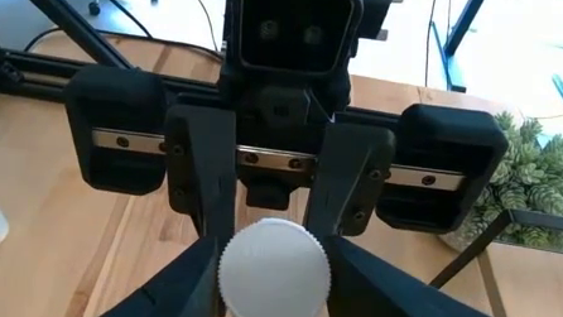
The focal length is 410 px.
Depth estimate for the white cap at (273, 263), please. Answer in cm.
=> The camera is 9 cm from the white cap at (273, 263).
